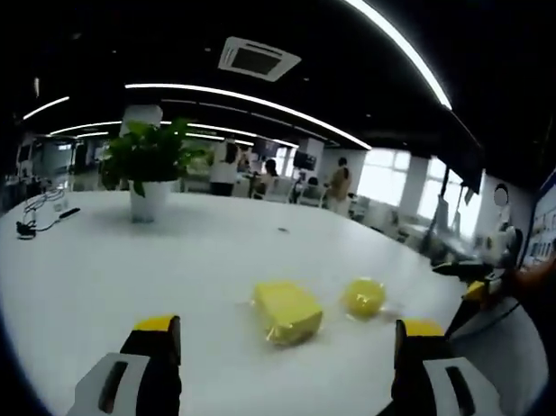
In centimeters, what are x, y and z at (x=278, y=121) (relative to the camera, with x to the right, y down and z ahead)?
(0.1, -257.3, 522.5)

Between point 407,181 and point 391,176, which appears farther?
point 391,176

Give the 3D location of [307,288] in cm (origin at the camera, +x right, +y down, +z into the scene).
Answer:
(5.7, 15.4, 34.1)

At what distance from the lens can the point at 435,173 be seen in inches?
130.04

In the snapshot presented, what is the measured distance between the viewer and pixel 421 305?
0.307m

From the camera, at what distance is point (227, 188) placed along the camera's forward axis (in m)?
2.800

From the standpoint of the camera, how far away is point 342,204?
154.39 inches

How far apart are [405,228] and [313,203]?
5.713ft

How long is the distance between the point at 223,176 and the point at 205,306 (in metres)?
2.599

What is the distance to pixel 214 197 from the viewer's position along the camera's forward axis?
3.434 ft

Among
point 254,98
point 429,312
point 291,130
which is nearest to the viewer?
point 429,312

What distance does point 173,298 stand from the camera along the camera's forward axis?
0.230 meters

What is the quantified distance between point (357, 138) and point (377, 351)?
17.703 feet

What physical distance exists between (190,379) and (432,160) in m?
5.194

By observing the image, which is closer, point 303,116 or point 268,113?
point 303,116

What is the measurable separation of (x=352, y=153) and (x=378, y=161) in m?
1.001

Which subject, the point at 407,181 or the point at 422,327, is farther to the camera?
the point at 407,181

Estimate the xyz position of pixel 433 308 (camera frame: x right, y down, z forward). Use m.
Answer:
(0.375, 0.230, 0.294)

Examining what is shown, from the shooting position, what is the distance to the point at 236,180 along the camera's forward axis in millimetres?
3048

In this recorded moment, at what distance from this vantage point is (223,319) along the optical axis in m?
0.220

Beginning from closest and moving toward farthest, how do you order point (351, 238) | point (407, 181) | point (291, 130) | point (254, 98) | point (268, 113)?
point (351, 238) → point (254, 98) → point (407, 181) → point (268, 113) → point (291, 130)

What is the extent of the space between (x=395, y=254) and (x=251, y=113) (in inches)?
213.96

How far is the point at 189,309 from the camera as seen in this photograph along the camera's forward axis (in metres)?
0.220
